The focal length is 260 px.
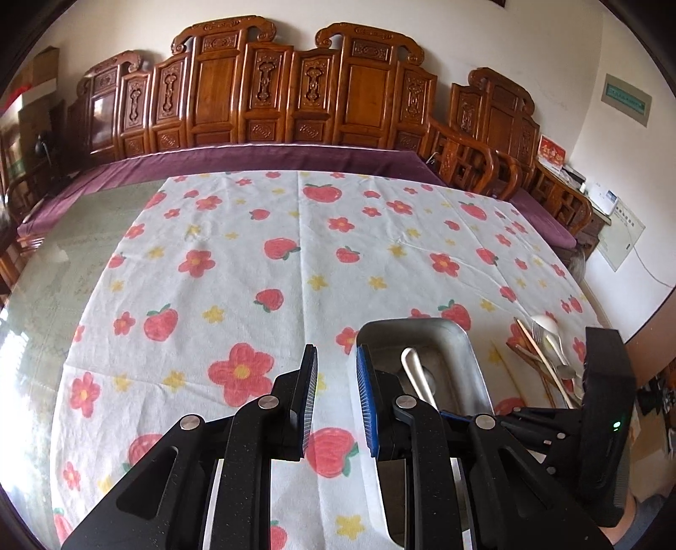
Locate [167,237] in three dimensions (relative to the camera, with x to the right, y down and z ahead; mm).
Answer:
(-286, -85, 363)

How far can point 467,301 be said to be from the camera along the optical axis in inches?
14.05

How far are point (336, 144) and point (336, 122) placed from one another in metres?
0.111

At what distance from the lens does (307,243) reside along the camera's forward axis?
0.391 metres

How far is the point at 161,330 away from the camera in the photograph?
255 mm

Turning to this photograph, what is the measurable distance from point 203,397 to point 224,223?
0.951 feet

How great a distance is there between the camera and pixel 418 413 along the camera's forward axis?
0.071 m

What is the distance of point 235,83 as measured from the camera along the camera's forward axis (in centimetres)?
83.8

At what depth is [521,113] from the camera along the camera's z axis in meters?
0.994

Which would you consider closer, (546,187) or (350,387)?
(350,387)

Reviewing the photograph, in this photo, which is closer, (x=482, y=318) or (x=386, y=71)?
(x=482, y=318)

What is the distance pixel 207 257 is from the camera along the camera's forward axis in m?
0.344

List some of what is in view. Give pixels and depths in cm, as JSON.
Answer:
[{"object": "tray", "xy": [462, 336], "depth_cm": 25.0}]

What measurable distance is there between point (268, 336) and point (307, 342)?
44 mm

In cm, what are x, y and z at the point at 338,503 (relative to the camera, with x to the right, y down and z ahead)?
(0.1, 18.8, 17.0)

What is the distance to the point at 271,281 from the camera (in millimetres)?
332

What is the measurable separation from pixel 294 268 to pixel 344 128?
100.2 cm

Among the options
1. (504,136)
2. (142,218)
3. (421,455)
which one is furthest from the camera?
(504,136)
